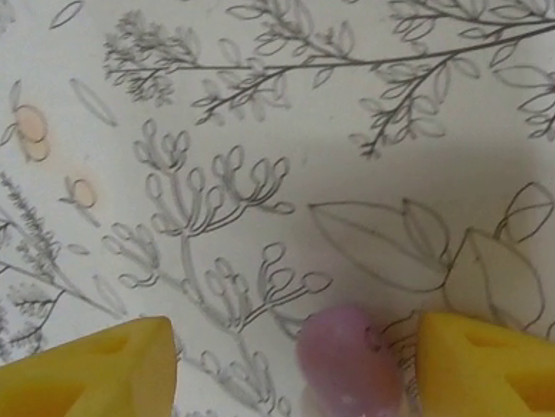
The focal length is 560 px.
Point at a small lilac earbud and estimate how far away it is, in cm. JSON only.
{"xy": [350, 366], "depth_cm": 9.8}
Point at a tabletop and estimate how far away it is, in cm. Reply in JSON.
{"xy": [258, 2], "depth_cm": 9.4}
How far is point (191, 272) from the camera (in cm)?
11.8
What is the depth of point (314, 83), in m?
0.093
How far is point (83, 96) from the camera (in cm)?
11.8
